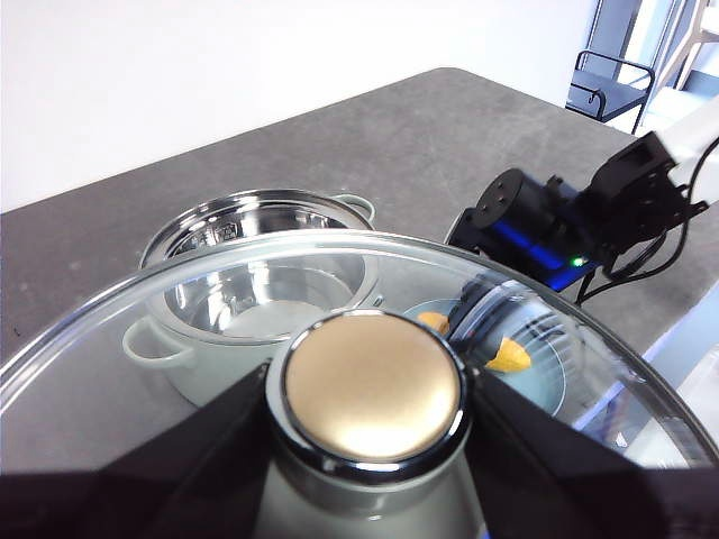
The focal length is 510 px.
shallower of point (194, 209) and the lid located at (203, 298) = lid located at (203, 298)
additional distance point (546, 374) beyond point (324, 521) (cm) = 6.7
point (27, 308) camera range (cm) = 64.9
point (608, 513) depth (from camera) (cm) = 6.1
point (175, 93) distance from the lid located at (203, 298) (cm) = 79.9
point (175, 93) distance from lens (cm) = 87.2
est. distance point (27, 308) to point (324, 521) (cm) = 69.4
